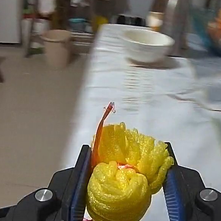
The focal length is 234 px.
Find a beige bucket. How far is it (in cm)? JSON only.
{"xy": [58, 48], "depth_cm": 187.0}
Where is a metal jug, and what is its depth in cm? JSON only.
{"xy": [176, 12], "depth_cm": 55.5}
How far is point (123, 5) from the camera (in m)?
2.43
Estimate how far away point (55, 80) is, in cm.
181.0
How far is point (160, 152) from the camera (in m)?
0.10
